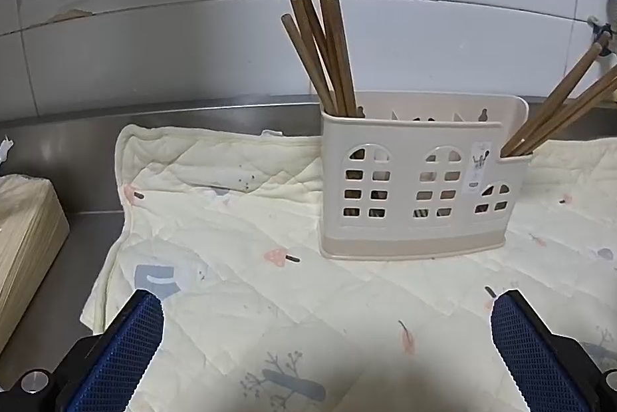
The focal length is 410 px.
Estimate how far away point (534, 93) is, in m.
0.47
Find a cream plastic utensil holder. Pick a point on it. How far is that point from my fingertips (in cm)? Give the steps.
Where the fingertips would meet: pixel (326, 285), depth ≈ 13.1 cm
Cream plastic utensil holder: pixel (417, 182), depth ≈ 33.8 cm
Ahead = object depth − fingertip depth = 33.8 − 13.1 = 20.7 cm
Right of the fingertips ≈ 7.6 cm
Down from the fingertips ≈ -3.1 cm
Total distance = √(ahead² + right² + down²) = √(20.7² + 7.6² + (-3.1)²) = 22.3 cm
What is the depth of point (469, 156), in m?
0.33
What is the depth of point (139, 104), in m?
0.41
